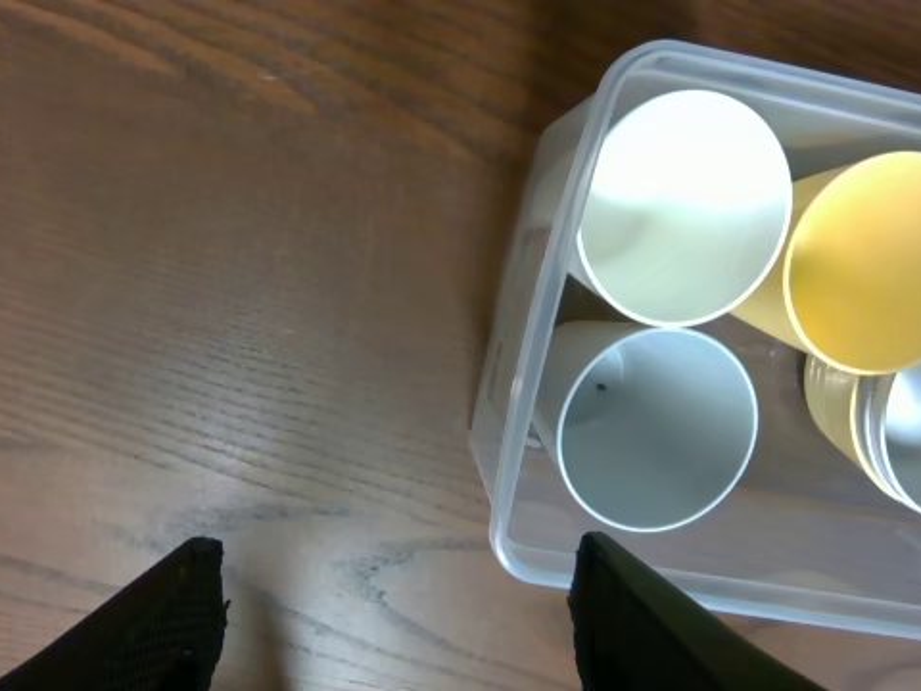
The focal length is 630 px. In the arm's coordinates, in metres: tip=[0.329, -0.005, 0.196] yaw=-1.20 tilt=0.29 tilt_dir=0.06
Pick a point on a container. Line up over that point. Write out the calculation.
Container: at (812, 553)
Where the gripper would land: (343, 336)
Offset right in the picture: about 0.261 m
Offset up in the picture: about -0.124 m
Picture right, in the arm's axes = (cos(yaw), sin(yaw)) = (cos(-1.20), sin(-1.20)) = (0.362, -0.932)
Picture up, in the arm's axes = (-sin(yaw), cos(yaw)) = (0.932, 0.362)
Move = offset right * picture right + offset up * picture up = 0.261 * (0.362, -0.932) + (-0.124) * (0.932, 0.362) = (-0.021, -0.288) m
Target = tip + move = (0.329, -0.005) + (-0.021, -0.288) = (0.308, -0.293) m
Length of the move = sqrt((-0.021)^2 + (-0.288)^2) = 0.289 m
Already lined up (within 0.02 m)? 0.289 >= 0.02, so no
